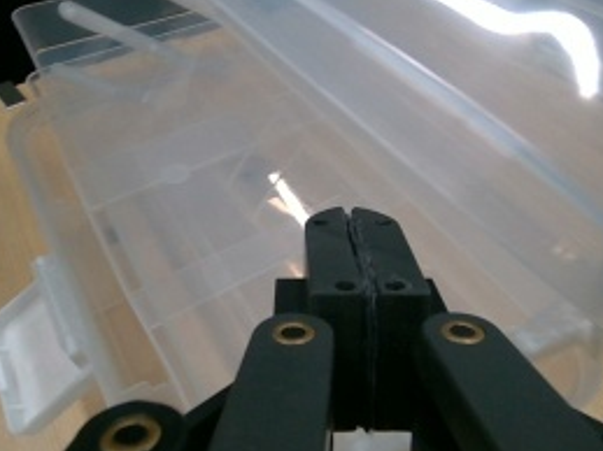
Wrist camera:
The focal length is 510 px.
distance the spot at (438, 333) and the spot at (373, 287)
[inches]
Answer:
0.6
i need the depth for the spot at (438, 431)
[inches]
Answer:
2.8
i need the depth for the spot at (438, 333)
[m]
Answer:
0.072
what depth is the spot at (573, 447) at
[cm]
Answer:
5.1
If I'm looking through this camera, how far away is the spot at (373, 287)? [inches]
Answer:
3.3
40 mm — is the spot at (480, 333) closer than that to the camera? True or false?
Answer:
False.
